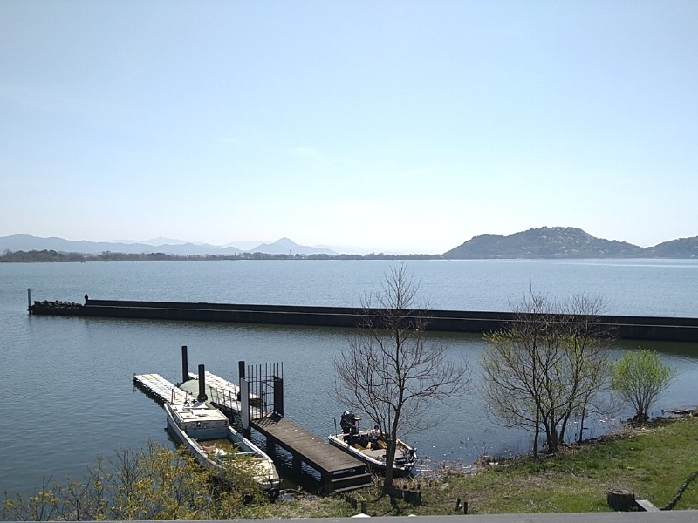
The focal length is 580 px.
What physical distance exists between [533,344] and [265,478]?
9632 millimetres

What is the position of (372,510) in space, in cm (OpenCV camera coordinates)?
(59, 614, 1440)

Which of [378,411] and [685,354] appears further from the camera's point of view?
[685,354]

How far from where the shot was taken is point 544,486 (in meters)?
14.9

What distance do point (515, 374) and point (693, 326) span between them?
34.4 meters

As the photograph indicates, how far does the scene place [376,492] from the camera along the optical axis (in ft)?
53.2

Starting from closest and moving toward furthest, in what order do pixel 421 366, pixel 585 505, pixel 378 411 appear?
pixel 585 505 < pixel 378 411 < pixel 421 366

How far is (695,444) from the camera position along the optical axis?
58.1 ft

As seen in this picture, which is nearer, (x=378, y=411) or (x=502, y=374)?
(x=378, y=411)

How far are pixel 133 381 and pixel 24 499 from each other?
16712 millimetres

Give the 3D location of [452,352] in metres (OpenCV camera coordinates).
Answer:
(7.41, 6.53, 41.88)

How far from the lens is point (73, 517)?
37.7 ft

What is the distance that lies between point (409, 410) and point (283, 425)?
5.58 metres

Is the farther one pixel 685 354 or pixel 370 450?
pixel 685 354

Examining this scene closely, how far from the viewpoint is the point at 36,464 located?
64.3ft

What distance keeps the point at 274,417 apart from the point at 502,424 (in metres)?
9.23

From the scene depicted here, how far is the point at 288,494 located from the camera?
17.5 meters

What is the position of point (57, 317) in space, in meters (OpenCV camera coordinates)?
(-33.44, 6.45, 66.94)

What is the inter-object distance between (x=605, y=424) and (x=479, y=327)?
28.0 metres

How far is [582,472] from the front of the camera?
1591 centimetres

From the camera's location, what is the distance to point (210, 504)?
11.5 m

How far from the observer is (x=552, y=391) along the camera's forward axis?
65.2 ft

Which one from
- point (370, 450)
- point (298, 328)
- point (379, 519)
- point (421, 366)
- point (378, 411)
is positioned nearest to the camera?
point (379, 519)
